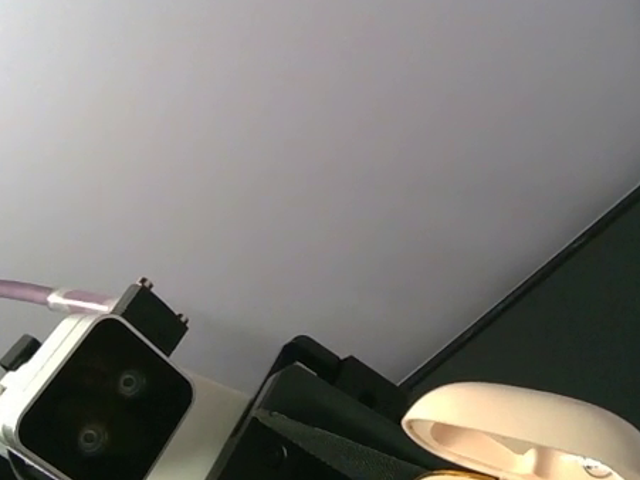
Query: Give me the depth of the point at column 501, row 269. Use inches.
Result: 32.8in.
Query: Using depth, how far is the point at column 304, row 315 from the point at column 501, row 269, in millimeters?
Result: 279mm.
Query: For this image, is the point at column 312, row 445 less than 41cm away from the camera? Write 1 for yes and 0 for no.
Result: 1
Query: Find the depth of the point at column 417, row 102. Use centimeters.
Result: 72.1cm.
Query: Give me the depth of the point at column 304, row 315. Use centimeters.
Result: 76.5cm.
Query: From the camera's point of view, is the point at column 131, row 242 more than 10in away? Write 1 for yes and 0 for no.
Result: 1
